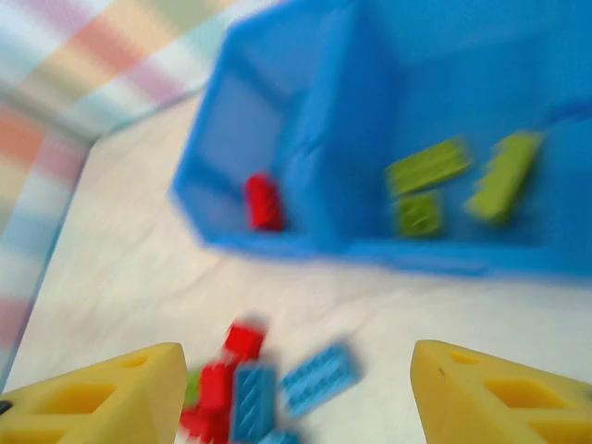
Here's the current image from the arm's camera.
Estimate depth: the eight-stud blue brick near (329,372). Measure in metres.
0.288 m
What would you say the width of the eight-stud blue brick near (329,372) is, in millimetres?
34 mm
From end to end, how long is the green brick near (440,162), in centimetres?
6.9 cm
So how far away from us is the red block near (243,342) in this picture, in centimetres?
34.6 cm
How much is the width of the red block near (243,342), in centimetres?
3.4 cm
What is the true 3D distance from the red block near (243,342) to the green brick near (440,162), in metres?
0.241 m
